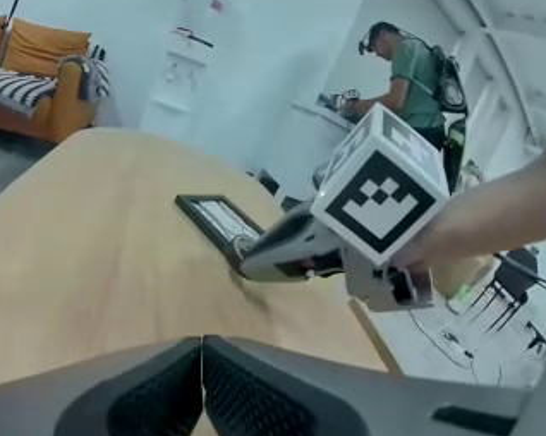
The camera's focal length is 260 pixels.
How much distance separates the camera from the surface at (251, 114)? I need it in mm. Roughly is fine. I'd estimate 1900 millimeters.
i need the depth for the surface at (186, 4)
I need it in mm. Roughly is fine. It's roughly 1153 millimeters from the lens.
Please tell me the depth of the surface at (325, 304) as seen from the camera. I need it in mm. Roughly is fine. The surface at (325, 304) sits about 373 millimeters away.
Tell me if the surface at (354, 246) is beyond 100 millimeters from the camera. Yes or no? Yes
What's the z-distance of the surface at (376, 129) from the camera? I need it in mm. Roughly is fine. 157 millimeters.
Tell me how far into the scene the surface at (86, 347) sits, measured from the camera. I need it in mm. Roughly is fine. About 147 millimeters from the camera.
